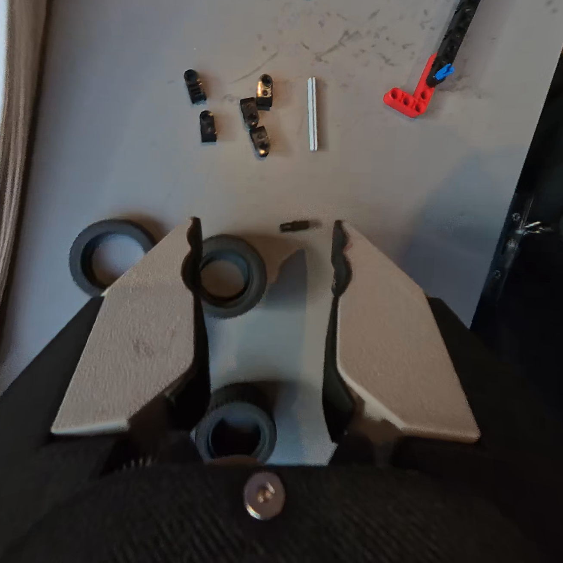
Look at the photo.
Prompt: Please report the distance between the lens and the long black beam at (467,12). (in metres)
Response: 0.181 m.

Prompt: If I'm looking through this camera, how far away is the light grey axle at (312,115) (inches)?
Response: 7.3 in.

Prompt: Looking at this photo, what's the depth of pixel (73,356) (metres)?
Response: 0.075 m.

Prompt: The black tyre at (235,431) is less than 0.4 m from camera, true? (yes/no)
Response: Yes.

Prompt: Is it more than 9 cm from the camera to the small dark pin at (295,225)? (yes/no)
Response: Yes.

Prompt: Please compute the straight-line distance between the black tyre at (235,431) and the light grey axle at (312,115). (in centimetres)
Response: 18.1 cm.

